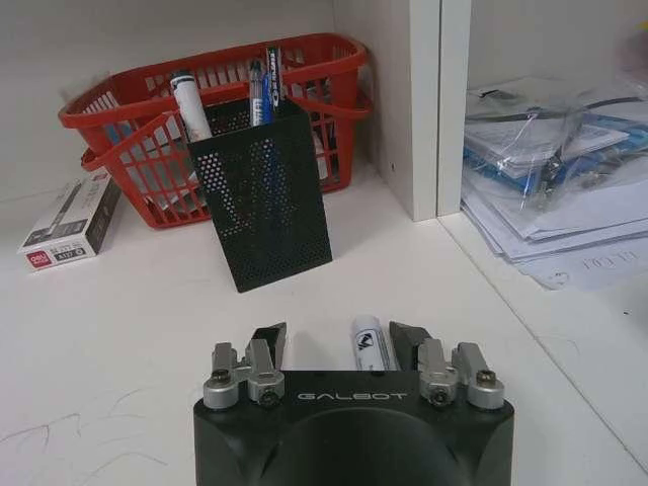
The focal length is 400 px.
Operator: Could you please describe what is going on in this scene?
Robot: A black robot gripper is positioned over a pale surface, with a marker lying close to its jaws. Behind it are a tilted mesh holder with pens, a red plastic basket and a small box. On the right, past a white divider, there are papers and clear plastic bags.
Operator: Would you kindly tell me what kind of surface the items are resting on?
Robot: A white shelf or tabletop
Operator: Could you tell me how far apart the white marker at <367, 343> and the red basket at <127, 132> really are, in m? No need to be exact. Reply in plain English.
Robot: Looks like 0.24 m.
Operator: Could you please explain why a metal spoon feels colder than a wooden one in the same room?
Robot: Metal conducts heat away from your hand faster than wood does, so it feels colder even at the same temperature.
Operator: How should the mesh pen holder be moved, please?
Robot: Grip it gently by its sides and keep it upright so the pens don't fall out.
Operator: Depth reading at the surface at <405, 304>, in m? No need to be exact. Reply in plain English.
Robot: Approximately 0.25 m.
